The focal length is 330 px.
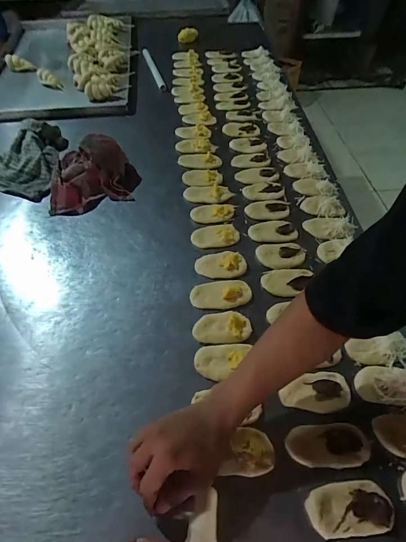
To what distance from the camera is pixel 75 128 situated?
2.855ft

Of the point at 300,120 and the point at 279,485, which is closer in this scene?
the point at 279,485

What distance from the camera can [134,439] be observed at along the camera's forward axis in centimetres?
40.2

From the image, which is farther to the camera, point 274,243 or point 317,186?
point 317,186

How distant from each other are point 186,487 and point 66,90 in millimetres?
1119

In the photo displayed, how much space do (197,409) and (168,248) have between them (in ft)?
1.11

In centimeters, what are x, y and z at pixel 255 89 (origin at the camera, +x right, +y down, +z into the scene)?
(16.2, -55.8, 100.9)

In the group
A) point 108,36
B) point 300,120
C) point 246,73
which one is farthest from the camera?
point 108,36

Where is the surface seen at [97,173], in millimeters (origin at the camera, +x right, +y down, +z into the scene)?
(-230, -212, 714)

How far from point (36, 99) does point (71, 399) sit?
0.96m

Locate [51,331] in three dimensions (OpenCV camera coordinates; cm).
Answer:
(-25.4, 10.0, 54.8)

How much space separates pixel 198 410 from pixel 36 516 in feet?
0.77

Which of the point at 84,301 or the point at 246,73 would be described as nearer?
the point at 84,301

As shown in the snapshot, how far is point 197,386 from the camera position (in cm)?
49.0

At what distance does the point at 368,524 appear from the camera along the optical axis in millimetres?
376

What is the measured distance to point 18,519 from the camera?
391 millimetres

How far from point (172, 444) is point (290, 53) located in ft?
8.71

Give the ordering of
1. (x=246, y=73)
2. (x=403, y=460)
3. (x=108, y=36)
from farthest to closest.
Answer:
(x=108, y=36)
(x=246, y=73)
(x=403, y=460)

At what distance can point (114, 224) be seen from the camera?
0.68 m

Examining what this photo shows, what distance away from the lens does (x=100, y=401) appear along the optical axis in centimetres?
47.7

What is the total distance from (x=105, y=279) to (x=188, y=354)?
20.8cm

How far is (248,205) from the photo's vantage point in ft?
2.28

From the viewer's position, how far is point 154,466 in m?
0.36
